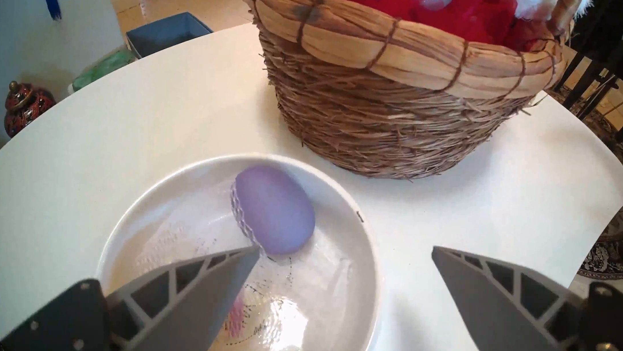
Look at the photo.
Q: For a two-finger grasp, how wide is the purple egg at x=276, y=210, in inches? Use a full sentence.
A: A grasp on the purple egg at x=276, y=210 requires a jaw opening of about 2.1 inches.
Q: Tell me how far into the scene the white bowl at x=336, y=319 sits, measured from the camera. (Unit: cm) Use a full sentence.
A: The z-distance from the camera to the white bowl at x=336, y=319 is 14.5 centimetres.
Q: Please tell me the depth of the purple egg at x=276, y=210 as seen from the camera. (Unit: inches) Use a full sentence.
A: The purple egg at x=276, y=210 has a depth from the camera of 5.7 inches.
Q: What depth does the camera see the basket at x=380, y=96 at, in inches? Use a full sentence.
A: The basket at x=380, y=96 lies at roughly 6.0 inches from the camera.
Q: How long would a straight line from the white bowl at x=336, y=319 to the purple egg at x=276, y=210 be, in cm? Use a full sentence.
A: The 3D distance between the white bowl at x=336, y=319 and the purple egg at x=276, y=210 comes to 6.6 centimetres.
